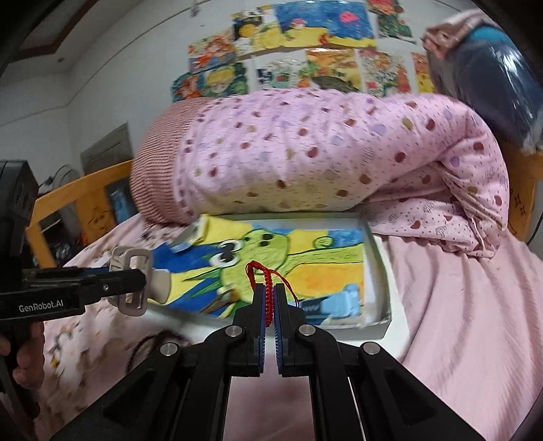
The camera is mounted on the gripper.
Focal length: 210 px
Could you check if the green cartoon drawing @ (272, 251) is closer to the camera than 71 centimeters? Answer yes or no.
Yes.
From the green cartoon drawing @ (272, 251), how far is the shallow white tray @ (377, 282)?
~18.0 centimeters.
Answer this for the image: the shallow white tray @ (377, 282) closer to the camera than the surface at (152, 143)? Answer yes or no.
Yes.
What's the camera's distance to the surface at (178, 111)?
~50.3 centimeters.
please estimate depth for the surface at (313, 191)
~32.5 centimeters.
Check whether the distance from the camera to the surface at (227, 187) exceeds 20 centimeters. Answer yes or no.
Yes.
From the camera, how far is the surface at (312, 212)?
~38.5 centimeters.
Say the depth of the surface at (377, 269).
~24.5 centimeters.
